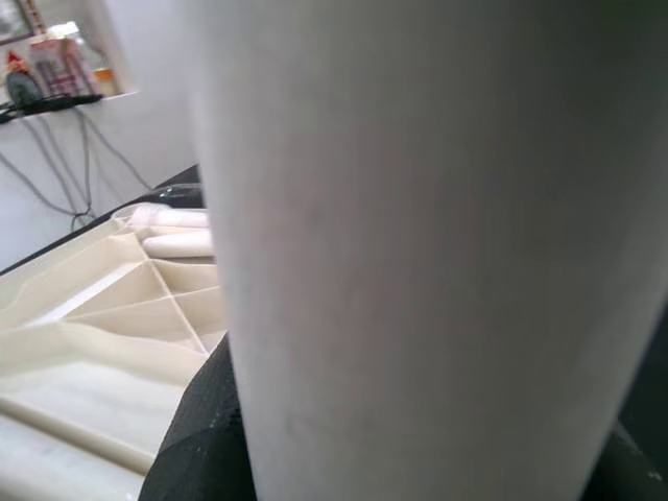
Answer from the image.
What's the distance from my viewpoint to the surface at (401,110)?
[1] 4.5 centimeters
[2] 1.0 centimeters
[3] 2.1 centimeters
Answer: 1
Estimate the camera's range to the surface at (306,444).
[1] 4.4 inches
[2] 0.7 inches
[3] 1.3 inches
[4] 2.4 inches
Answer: 4
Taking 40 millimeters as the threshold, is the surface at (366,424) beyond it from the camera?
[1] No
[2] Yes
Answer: 2
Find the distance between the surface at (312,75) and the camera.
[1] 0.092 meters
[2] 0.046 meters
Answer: 2
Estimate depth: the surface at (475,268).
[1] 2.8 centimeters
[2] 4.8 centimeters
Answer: 2
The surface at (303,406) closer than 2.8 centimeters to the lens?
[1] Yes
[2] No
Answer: 2
